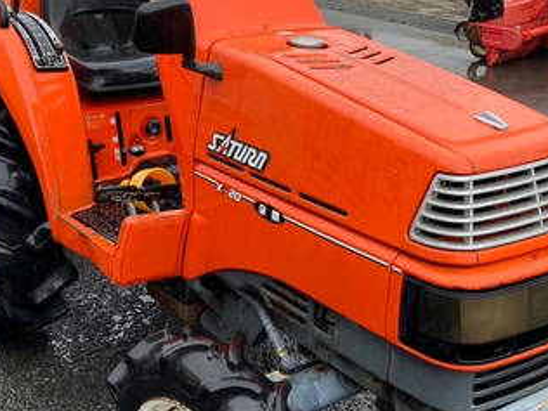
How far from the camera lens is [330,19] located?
968cm

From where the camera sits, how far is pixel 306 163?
2.28 m

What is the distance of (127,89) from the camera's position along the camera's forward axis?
11.0 ft

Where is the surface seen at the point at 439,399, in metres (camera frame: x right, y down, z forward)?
(0.42, 0.49, 2.18)

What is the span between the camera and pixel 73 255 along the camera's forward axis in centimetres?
430

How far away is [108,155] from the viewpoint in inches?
134

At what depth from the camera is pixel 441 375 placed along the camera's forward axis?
2.15m

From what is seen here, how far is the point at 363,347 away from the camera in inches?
89.9

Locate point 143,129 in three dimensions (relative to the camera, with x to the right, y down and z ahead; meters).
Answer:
(-0.53, -0.31, 3.46)

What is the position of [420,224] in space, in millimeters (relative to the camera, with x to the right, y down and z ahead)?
(352, 46, 2078)

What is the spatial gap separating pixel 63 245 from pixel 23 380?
0.59m

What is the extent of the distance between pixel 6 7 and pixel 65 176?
76 cm

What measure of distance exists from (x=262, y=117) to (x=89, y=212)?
37.3 inches

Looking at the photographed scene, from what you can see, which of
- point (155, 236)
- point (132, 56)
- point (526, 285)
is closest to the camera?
point (526, 285)

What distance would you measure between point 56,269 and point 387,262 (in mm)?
1643

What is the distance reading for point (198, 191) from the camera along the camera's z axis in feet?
8.58

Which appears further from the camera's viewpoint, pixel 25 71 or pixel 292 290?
pixel 25 71

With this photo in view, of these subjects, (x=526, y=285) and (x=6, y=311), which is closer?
(x=526, y=285)

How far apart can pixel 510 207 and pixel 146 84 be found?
5.61 ft

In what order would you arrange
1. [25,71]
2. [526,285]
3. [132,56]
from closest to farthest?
[526,285]
[25,71]
[132,56]

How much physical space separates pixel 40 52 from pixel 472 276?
188 cm

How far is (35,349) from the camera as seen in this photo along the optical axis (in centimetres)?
353
